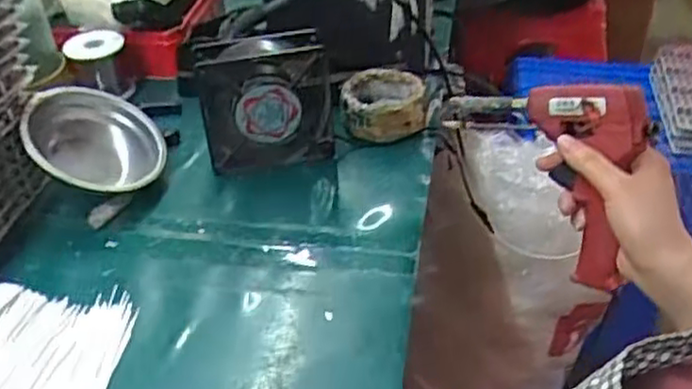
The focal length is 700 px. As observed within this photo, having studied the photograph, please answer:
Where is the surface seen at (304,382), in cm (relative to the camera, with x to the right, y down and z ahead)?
(-2.8, 13.0, 48.9)

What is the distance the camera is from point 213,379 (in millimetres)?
491

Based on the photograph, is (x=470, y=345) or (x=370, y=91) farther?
(x=470, y=345)

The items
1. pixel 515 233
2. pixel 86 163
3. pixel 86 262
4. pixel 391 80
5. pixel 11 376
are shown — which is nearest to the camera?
pixel 11 376

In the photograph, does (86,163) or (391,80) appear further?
(391,80)

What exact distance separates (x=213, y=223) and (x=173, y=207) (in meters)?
0.041

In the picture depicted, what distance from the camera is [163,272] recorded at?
57.3 centimetres

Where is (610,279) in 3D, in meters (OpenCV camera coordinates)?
(0.195, 0.062, 0.519)

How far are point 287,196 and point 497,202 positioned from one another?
12.16 inches

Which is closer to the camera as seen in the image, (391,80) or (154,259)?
(154,259)

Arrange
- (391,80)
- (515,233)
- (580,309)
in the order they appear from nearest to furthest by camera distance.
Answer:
(391,80) < (515,233) < (580,309)

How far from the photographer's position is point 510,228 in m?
0.850

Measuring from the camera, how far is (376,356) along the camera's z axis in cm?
50.7

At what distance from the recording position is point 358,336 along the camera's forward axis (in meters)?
0.521

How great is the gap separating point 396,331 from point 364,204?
5.75 inches

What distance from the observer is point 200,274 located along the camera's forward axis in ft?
1.891

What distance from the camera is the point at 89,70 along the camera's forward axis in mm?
760

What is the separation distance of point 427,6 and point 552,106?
1.078 ft

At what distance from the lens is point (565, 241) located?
0.839 meters

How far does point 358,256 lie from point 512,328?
414 mm

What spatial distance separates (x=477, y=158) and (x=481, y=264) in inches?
5.46

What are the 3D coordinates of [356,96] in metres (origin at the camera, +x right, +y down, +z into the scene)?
(0.011, -0.103, 0.747)

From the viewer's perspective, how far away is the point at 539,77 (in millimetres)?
1444
